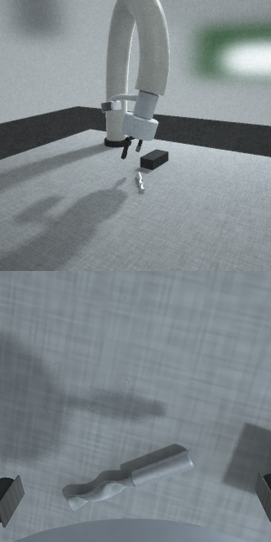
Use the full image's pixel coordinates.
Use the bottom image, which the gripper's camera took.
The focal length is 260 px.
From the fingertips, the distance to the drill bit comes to 6cm.
